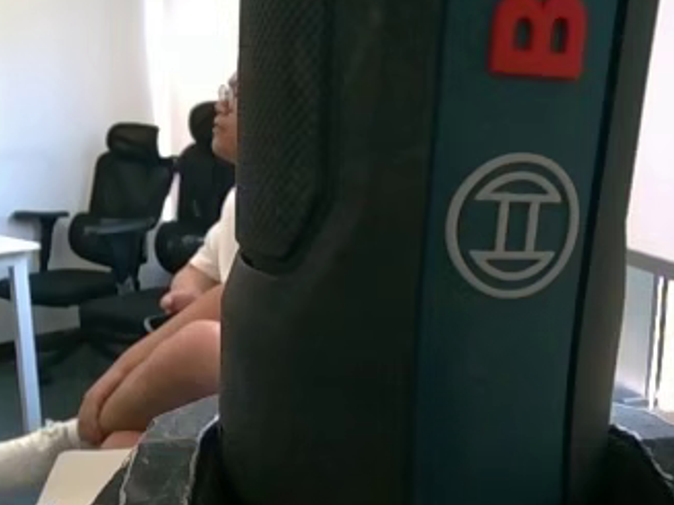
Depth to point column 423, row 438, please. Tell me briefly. Its depth is about 65 millimeters.
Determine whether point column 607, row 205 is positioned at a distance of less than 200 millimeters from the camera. yes
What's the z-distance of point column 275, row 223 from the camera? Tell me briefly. It's roughly 67 millimeters from the lens.
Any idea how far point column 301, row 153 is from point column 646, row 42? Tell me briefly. roughly 28 millimeters
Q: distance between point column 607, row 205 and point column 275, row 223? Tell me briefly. roughly 27 millimeters
